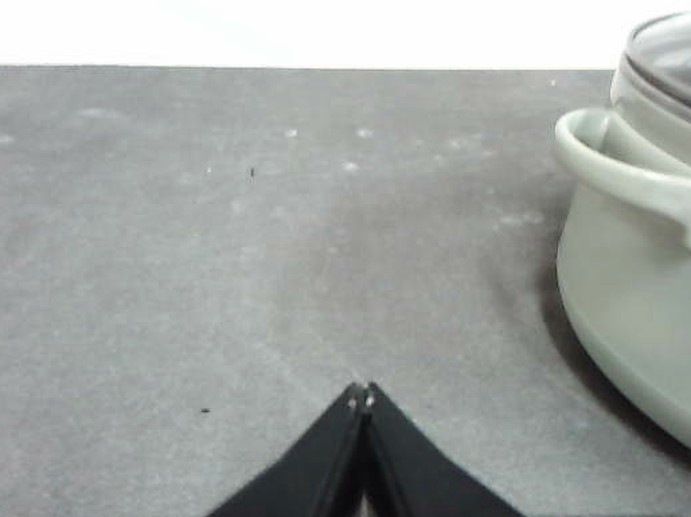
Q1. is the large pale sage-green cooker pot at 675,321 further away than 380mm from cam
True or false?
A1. False.

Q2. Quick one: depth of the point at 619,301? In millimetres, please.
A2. 246mm.

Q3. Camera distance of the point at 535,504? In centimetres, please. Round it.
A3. 23cm.

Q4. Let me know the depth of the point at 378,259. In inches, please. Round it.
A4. 15in.

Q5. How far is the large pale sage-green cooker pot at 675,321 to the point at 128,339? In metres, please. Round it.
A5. 0.25m.

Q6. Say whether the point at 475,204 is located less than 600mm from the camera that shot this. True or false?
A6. True.

